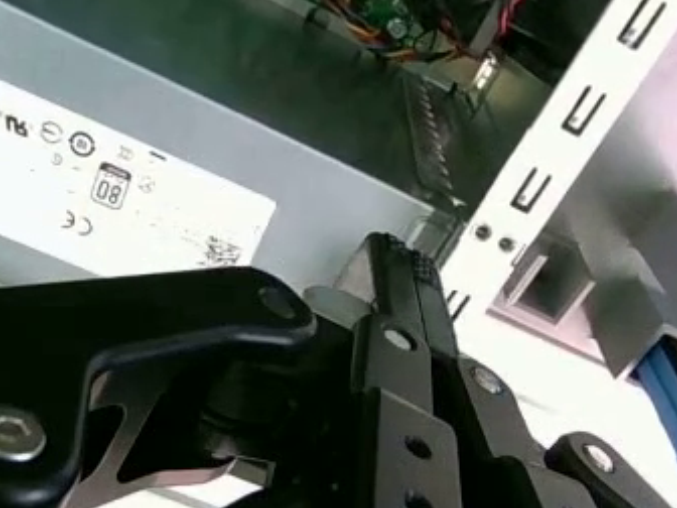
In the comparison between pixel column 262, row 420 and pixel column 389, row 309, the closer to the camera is pixel column 262, row 420.
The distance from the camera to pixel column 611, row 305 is 40.1 cm.
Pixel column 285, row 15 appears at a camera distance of 33.3 cm.
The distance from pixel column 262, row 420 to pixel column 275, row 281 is 2.2 cm.
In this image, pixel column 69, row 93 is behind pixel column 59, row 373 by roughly 12.2 cm.
